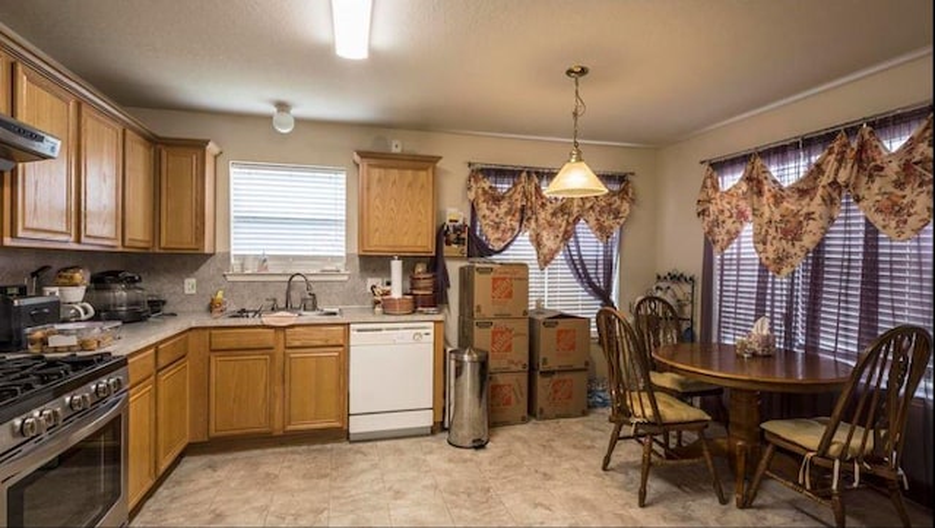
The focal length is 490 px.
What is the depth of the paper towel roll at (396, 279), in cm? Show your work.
Edge pixels: (396, 256), (396, 298)
Actual size ≈ 32.2 cm
Apparent size = 298 − 256 = 42 px
Distance = focal length × actual size ÷ apparent size = 490 × 32.2 ÷ 42 = 375.7 cm
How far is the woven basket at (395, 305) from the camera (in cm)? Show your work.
Edge pixels: (381, 305), (414, 304)
Actual size ≈ 25.5 cm
Apparent size = √((414 − 381)² + (305 − 304)²) = 33 px
Distance = focal length × actual size ÷ apparent size = 490 × 25.5 ÷ 33 = 378.6 cm
